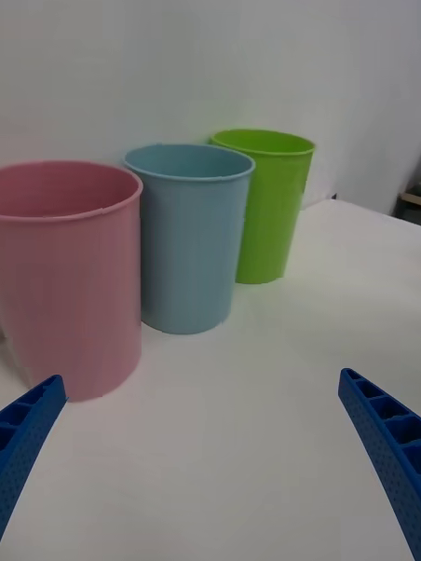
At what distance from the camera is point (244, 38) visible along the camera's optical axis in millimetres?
562

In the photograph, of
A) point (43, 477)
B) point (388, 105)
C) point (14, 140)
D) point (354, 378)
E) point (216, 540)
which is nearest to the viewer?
point (354, 378)

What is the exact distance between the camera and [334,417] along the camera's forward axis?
404 mm

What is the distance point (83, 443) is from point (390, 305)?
49.9cm

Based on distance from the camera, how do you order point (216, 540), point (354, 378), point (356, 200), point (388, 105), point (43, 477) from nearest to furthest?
point (354, 378), point (216, 540), point (43, 477), point (388, 105), point (356, 200)

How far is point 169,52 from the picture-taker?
48.1 centimetres

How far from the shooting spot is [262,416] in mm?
403

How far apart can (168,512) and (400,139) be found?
1.344 meters

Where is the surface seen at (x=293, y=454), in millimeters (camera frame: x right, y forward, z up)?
(83, 364, -173)

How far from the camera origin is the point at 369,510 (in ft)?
1.050

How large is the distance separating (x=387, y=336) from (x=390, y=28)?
0.788 meters

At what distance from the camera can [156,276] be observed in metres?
0.465

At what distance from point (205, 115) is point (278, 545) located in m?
0.552

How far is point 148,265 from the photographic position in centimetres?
46.3

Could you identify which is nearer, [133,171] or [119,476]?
[119,476]

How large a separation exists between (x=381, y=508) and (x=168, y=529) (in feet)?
0.614

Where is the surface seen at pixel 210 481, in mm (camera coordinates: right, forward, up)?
(0, 338, -186)

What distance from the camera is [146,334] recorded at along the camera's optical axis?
511mm

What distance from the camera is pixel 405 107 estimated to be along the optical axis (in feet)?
3.783

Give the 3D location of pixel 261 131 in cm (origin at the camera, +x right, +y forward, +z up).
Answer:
(8.9, 64.2, 26.1)

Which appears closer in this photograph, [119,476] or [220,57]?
[119,476]

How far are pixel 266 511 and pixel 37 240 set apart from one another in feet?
0.980

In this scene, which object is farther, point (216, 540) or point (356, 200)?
point (356, 200)
